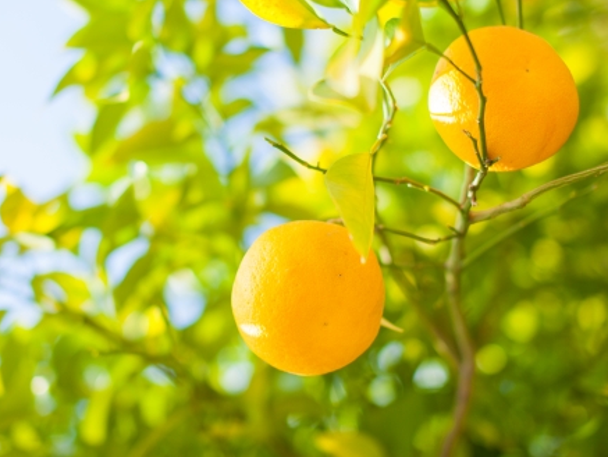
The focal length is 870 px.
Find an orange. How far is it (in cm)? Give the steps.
Location: (308, 298)
Opposite edges: (270, 229), (344, 364)
Span in pixels = √((344 - 270)² + (364 - 229)²) = 154 px
Real span ≈ 7.4 cm
Depth = focal length × real span / span in pixels = 870 × 7.4 / 154 = 41.8 cm
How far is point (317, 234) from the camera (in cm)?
42.6
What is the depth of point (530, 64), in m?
0.416
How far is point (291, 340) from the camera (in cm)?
41.9
